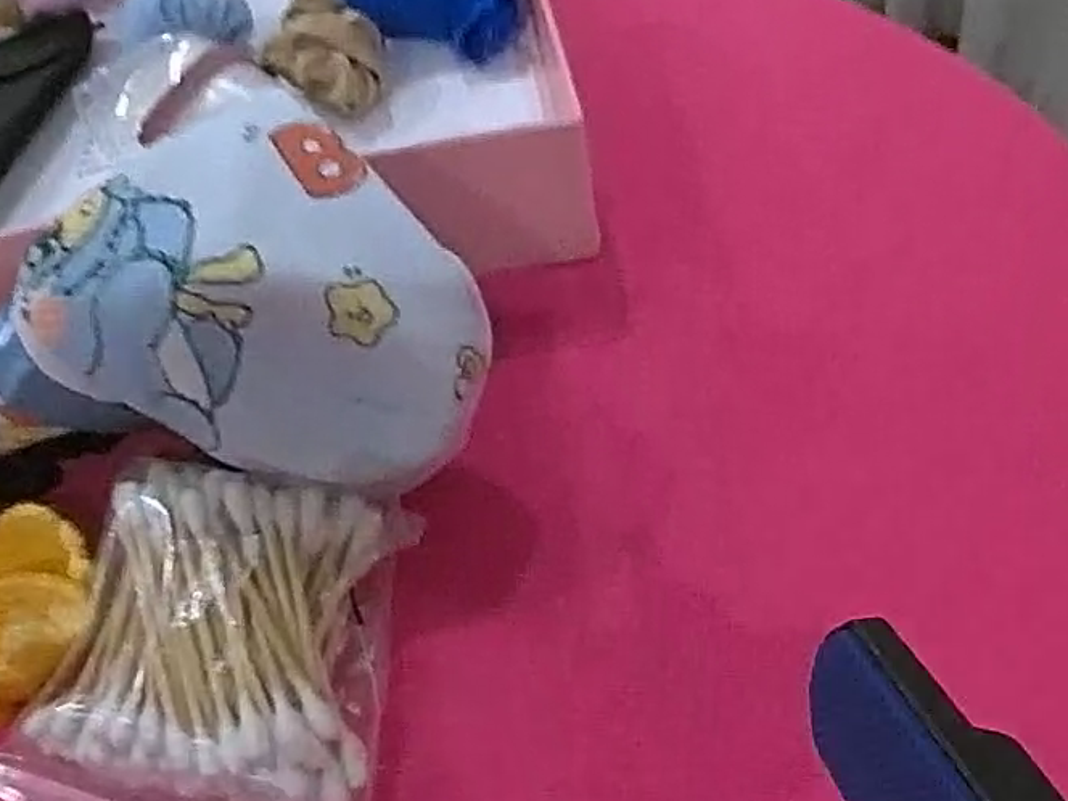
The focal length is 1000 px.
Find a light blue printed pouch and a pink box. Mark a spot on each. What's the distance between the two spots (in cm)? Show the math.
Light blue printed pouch: at (238, 319), depth ≈ 18.5 cm
Pink box: at (531, 206), depth ≈ 24.8 cm
Difference across the image ≈ 7.0 cm
Depth difference = 24.8 - 18.5 = 6.3 cm
Total distance = sqrt(difference across the image^2 + depth difference^2) = sqrt(7.0^2 + 6.3^2) = 9.4 cm
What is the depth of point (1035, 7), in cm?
102.9
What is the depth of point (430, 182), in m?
0.242
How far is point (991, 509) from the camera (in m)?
0.187
